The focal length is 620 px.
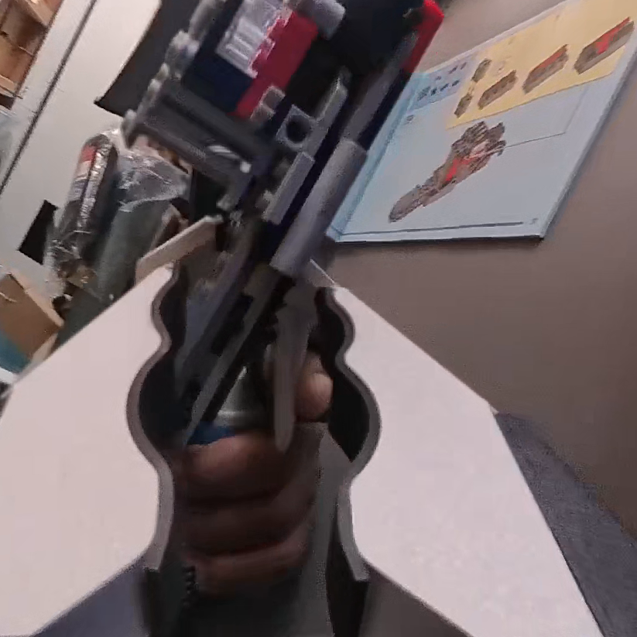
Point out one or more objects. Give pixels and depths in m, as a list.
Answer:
- open instruction booklet [524, 119]: 0.289 m

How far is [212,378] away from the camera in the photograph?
158mm

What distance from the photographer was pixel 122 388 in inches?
3.70

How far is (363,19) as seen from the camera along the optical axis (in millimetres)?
133

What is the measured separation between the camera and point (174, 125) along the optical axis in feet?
0.446

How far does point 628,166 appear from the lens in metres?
0.219

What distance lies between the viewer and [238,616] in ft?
0.963

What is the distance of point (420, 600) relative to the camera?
0.068m

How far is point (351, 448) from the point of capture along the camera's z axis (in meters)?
0.109
